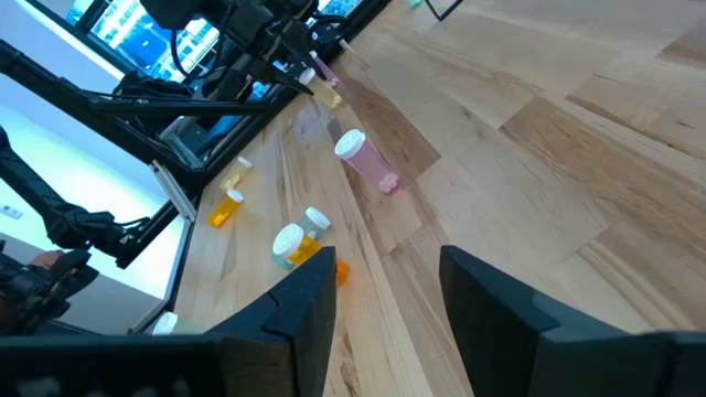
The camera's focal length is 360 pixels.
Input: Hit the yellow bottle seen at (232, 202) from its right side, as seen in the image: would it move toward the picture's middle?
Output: no
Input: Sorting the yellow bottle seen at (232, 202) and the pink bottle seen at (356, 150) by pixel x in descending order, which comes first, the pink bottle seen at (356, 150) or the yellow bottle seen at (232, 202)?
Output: the pink bottle
